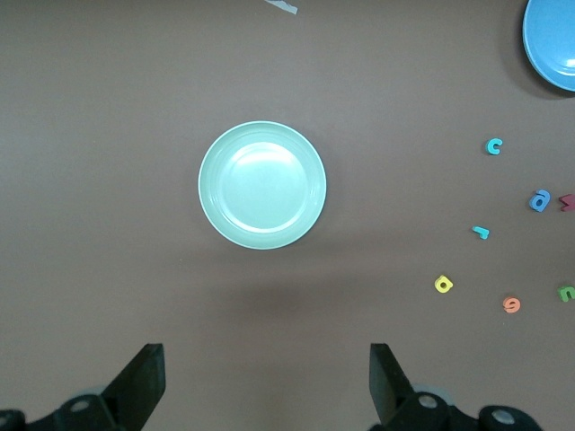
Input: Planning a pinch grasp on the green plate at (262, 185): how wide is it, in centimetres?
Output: 19.8
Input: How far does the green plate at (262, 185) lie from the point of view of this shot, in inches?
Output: 21.7
